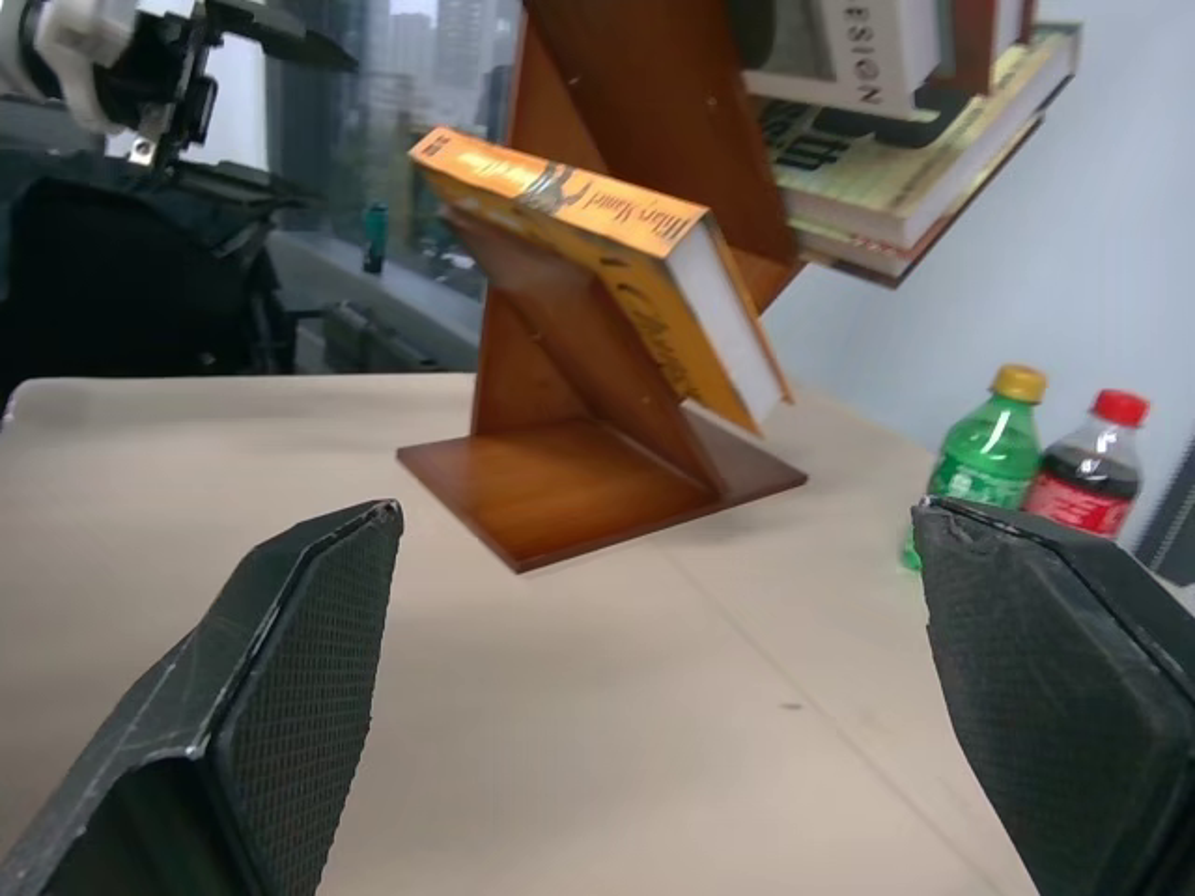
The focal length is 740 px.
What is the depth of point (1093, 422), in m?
0.467
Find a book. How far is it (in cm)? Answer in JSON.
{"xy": [654, 247], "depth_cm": 33.0}
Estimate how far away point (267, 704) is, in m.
0.064
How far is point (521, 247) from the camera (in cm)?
43.6
